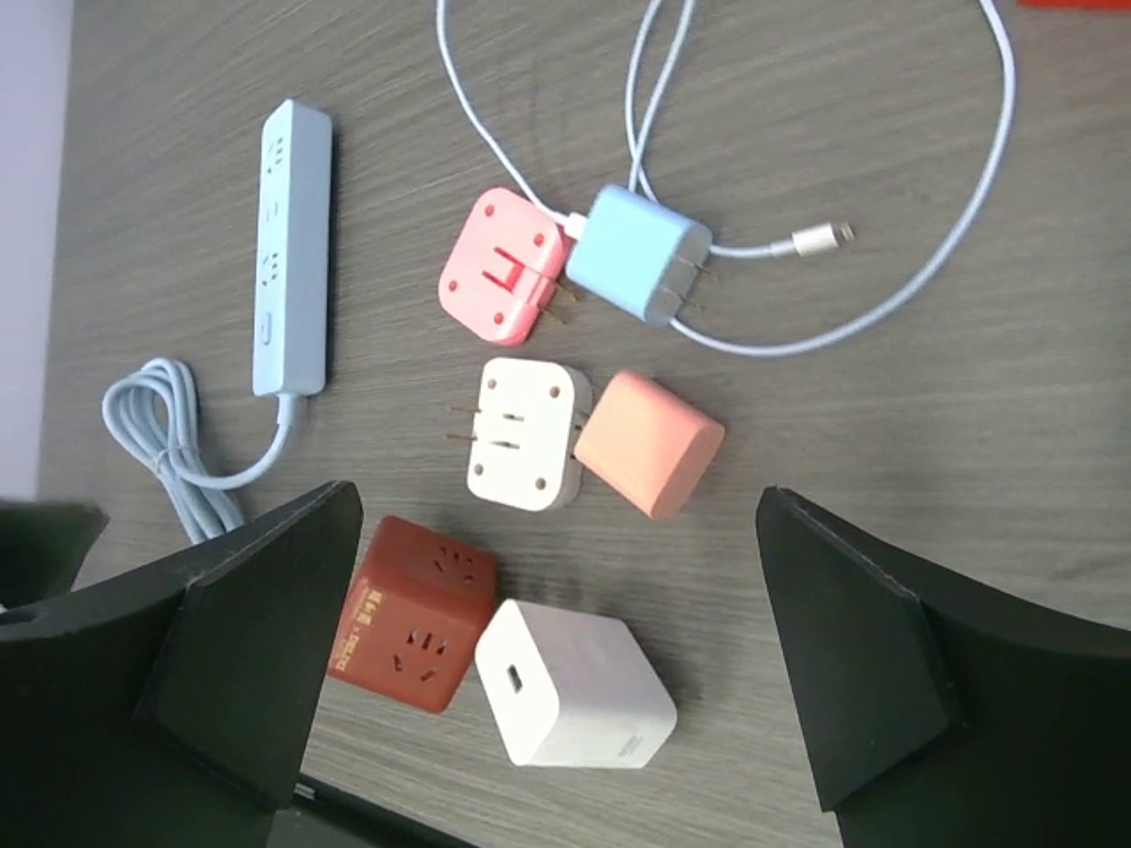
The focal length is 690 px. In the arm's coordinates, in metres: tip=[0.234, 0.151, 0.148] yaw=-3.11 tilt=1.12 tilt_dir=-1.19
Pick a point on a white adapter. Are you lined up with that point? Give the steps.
White adapter: pixel (578, 698)
Where the gripper would land if lowered straight down: (769, 511)
Error right in the image ≈ -0.045 m
Error up in the image ≈ -0.062 m
Image right, in the arm's axes = (cos(yaw), sin(yaw)) = (cos(-3.11), sin(-3.11)) = (-1.000, -0.032)
Image up, in the arm's axes = (-sin(yaw), cos(yaw)) = (0.032, -1.000)
Move = error right × image right + error up × image up = -0.045 × (-1.000, -0.032) + (-0.062) × (0.032, -1.000) = (0.043, 0.063) m
Target = tip + move = (0.234, 0.151) + (0.043, 0.063) = (0.277, 0.214) m
Length of the move = √(0.043² + 0.063²) = 0.076 m
Lined up (within 0.02 m)? 0.076 ≥ 0.02, so no
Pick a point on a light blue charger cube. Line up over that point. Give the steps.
Light blue charger cube: pixel (638, 257)
Where the gripper would land if lowered straight down: (769, 511)
Error right in the image ≈ -0.035 m
Error up in the image ≈ 0.096 m
Image right, in the arm's axes = (cos(yaw), sin(yaw)) = (cos(-3.11), sin(-3.11)) = (-1.000, -0.032)
Image up, in the arm's axes = (-sin(yaw), cos(yaw)) = (0.032, -1.000)
Move = error right × image right + error up × image up = -0.035 × (-1.000, -0.032) + 0.096 × (0.032, -1.000) = (0.038, -0.095) m
Target = tip + move = (0.234, 0.151) + (0.038, -0.095) = (0.272, 0.056) m
Length of the move = √(0.038² + (-0.095)²) = 0.102 m
Lined up already (within 0.02 m)? 0.102 ≥ 0.02, so no
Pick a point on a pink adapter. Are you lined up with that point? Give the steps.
Pink adapter: pixel (508, 255)
Where the gripper would land if lowered straight down: (769, 511)
Error right in the image ≈ -0.110 m
Error up in the image ≈ 0.117 m
Image right, in the arm's axes = (cos(yaw), sin(yaw)) = (cos(-3.11), sin(-3.11)) = (-1.000, -0.032)
Image up, in the arm's axes = (-sin(yaw), cos(yaw)) = (0.032, -1.000)
Move = error right × image right + error up × image up = -0.110 × (-1.000, -0.032) + 0.117 × (0.032, -1.000) = (0.114, -0.113) m
Target = tip + move = (0.234, 0.151) + (0.114, -0.113) = (0.348, 0.038) m
Length of the move = √(0.114² + (-0.113)²) = 0.161 m
Lined up (within 0.02 m)? 0.161 ≥ 0.02, so no
